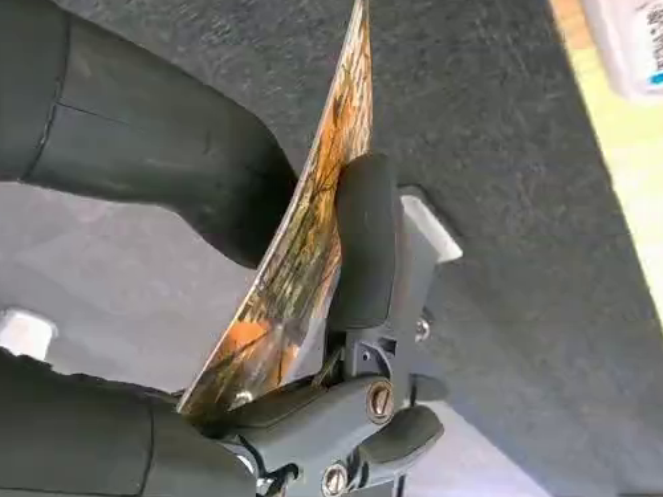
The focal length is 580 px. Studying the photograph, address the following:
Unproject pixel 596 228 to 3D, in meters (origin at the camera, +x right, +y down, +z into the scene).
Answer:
(0.639, -0.047, 1.400)

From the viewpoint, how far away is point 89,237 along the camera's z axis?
190.4cm

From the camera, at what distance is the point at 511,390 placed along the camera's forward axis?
2296mm

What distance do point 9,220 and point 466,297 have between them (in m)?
1.519

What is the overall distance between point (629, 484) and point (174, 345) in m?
2.527

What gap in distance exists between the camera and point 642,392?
2.098 metres

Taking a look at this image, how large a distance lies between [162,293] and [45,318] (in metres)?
0.829

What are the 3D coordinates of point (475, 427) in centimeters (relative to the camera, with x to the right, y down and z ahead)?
(69.7, 87.2, 275.6)

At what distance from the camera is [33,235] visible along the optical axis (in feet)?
6.444

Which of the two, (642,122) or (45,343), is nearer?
(642,122)

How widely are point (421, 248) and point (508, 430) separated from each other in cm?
161.6

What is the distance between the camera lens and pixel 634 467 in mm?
2798

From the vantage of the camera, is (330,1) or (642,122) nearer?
(642,122)

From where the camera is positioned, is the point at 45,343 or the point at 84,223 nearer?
the point at 84,223

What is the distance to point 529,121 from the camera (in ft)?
3.840

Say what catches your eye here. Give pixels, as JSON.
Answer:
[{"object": "orange patterned card", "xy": [308, 243]}]

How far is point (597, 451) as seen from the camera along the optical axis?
8.899ft

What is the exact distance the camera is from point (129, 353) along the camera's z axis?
278.4 centimetres
